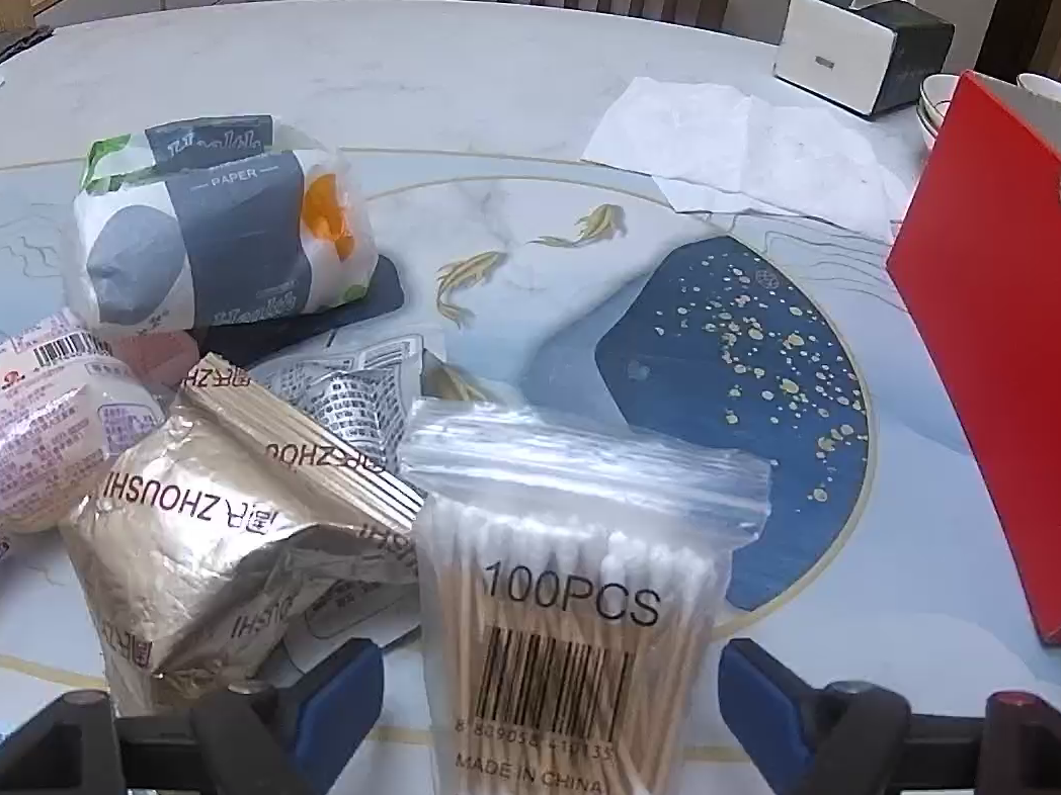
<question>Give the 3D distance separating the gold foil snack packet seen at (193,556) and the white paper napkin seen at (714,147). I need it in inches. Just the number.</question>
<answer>13.7</answer>
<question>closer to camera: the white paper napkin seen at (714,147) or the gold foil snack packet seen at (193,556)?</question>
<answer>gold foil snack packet</answer>
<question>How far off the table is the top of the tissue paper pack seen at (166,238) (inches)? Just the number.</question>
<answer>2.7</answer>
